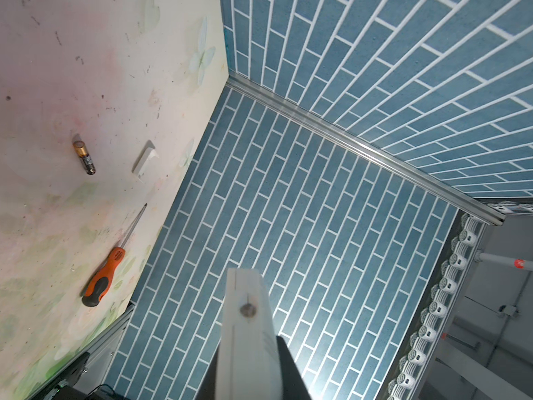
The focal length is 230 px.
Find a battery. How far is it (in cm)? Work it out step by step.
Location: (84, 157)
Edges: (76, 139), (92, 174)
Apparent size = √((92 − 76)² + (174 − 139)²) = 38 px
True size ≈ 4.2 cm
Distance = focal length × true size ÷ apparent size = 230 × 4.2 ÷ 38 = 25.4 cm
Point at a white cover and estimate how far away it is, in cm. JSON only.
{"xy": [146, 161], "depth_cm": 39.1}
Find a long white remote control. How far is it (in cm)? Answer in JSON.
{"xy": [246, 331], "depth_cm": 7.3}
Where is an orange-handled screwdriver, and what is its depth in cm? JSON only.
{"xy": [106, 272], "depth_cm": 41.0}
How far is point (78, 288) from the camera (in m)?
0.379
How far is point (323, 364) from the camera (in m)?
0.740
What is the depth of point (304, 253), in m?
0.734
